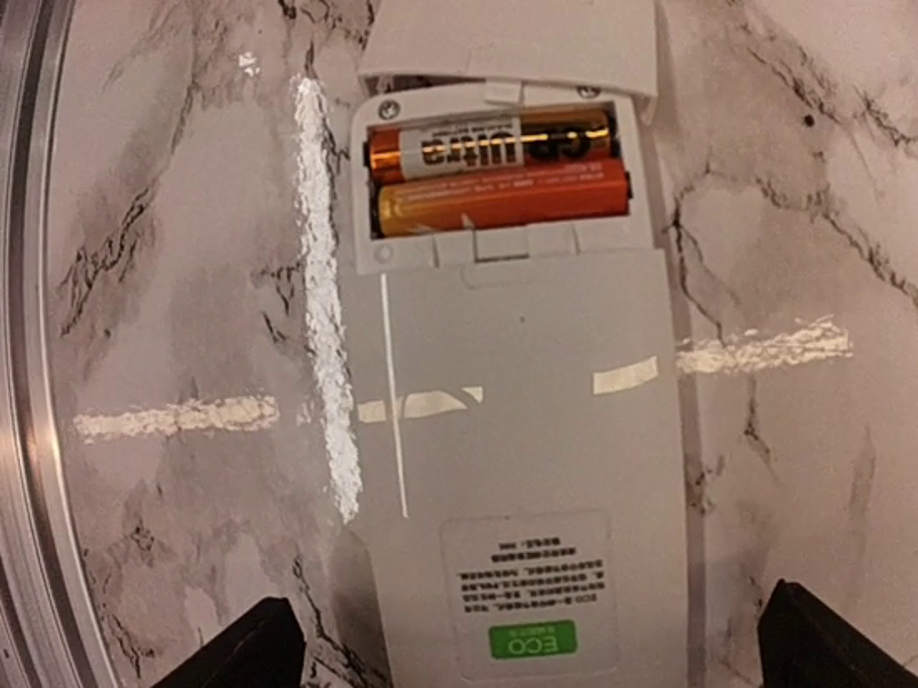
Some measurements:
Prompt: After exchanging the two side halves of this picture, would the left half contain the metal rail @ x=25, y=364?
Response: no

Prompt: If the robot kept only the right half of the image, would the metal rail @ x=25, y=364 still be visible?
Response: no

